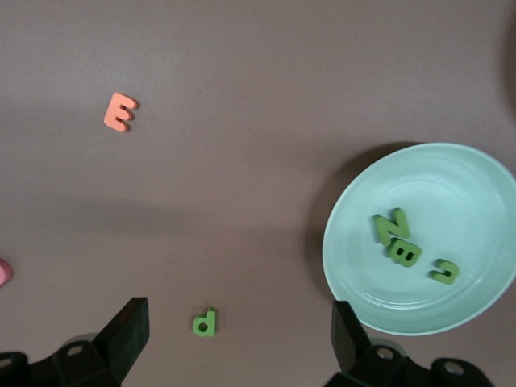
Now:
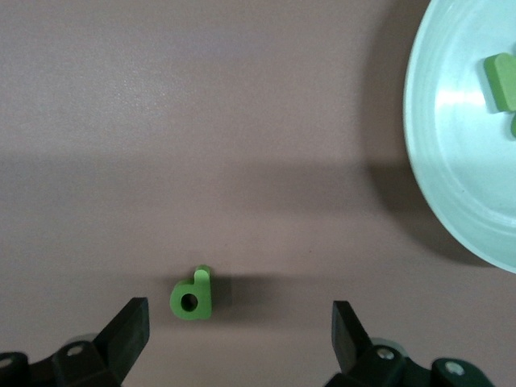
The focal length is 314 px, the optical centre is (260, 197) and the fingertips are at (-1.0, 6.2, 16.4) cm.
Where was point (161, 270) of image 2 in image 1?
[188, 308]
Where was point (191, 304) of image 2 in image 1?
[203, 328]
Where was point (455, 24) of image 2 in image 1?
[360, 197]
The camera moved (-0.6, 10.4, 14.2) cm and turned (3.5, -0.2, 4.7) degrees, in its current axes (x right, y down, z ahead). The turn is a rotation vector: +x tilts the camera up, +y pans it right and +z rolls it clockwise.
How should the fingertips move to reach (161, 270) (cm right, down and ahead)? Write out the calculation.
Match in image 1: (188, 308)
Lens distortion: small
With the camera's turn undone = (188, 308) rotated by (-3.5, 0.2, -4.7) degrees = (198, 336)
Disparity in y = 336 - 270 = 66 px
Pixels from centre = 336 - 197 = 139 px
Depth = (focal length * move down - pixels from centre * move ahead) / disparity = (314 * 10.4 - 139 * 14.2) / 66 = (3265.6 - 1973.8) / 66 = 1291.8 / 66 = 19.6 cm
Right of the camera = (x - centre x) * depth / focal length = (161 - 260) * 19.6 / 314 = -6.2 cm
Down from the camera = (y - centre y) * depth / focal length = (270 - 197) * 19.6 / 314 = 4.6 cm
From the fingertips = (right, down, depth) - fingertips = (-6.2, 4.6, 19.6) - (-1.0, 6.2, 16.4) = (-5.2, -1.6, 3.2) cm
Between the fingers? no
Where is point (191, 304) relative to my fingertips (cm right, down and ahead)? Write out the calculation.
Match in image 1: (203, 328)
Lens distortion: small
With the camera's turn undone = (203, 328) rotated by (-3.5, 0.2, -4.7) degrees = (215, 355)
Disparity in y = 355 - 304 = 51 px
Pixels from centre = 355 - 197 = 158 px
Depth = (focal length * move down - pixels from centre * move ahead) / disparity = (314 * 10.4 - 158 * 14.2) / 51 = (3265.6 - 2243.6) / 51 = 1022 / 51 = 20.0 cm
Right of the camera = (x - centre x) * depth / focal length = (191 - 260) * 20.0 / 314 = -4.4 cm
Down from the camera = (y - centre y) * depth / focal length = (304 - 197) * 20.0 / 314 = 6.8 cm
From the fingertips = (right, down, depth) - fingertips = (-4.4, 6.8, 20.0) - (-1.0, 6.2, 16.4) = (-3.4, 0.6, 3.6) cm
Between the fingers? no
